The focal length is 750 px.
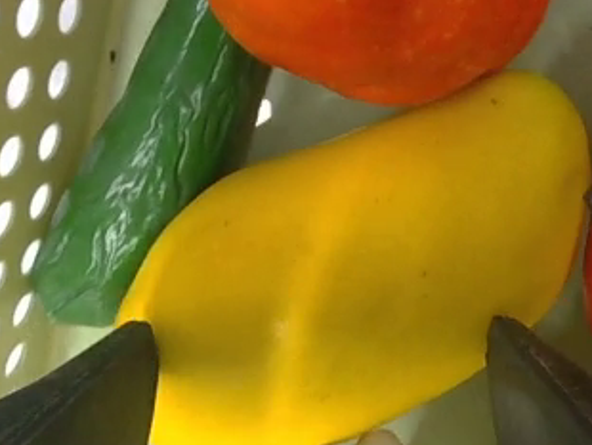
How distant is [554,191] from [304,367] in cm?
6.0

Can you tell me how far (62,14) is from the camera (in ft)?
0.532

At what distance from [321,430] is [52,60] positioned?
9.7 cm

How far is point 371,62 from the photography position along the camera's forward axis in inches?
4.96

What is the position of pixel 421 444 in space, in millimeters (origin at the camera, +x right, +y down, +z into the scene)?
(35, 62, 205)

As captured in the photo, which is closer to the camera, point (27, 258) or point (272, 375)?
point (272, 375)

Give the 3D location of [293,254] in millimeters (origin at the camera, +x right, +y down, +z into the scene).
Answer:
(0, 6, 141)

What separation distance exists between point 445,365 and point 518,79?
0.060 m

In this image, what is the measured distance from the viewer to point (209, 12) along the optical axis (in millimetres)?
158

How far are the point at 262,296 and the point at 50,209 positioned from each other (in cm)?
7.1

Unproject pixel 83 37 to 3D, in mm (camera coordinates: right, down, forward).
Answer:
(-48, -42, 174)

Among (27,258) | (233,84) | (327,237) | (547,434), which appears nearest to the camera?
(547,434)

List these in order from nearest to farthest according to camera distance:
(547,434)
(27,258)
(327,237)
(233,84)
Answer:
(547,434) → (327,237) → (233,84) → (27,258)

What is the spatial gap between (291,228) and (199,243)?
0.019 m

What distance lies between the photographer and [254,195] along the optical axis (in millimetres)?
149

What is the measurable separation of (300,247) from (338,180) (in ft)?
0.048

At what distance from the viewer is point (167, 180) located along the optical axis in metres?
0.166

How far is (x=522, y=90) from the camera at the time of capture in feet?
0.483

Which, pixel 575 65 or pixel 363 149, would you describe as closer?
pixel 363 149

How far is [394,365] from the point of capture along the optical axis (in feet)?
0.477

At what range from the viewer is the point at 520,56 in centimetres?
16.8

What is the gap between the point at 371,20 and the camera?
11.9 centimetres

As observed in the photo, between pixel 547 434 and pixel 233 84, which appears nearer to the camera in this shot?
pixel 547 434
